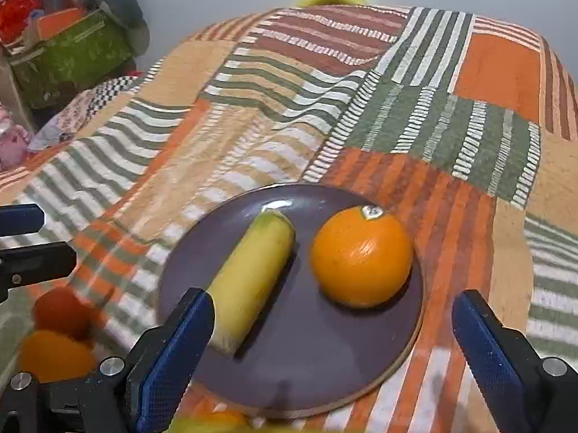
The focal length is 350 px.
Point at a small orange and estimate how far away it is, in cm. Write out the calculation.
Location: (362, 255)
Opposite edges: (316, 279), (407, 234)
Apparent span = √((407 - 316)² + (279 - 234)²) = 102 px
True span ≈ 6.4 cm
Distance = focal length · true span / apparent span = 350 · 6.4 / 102 = 22.0 cm
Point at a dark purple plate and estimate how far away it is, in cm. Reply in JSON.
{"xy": [311, 355], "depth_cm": 20.9}
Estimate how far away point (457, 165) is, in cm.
32.6
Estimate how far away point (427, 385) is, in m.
0.19
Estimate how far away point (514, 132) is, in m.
0.34
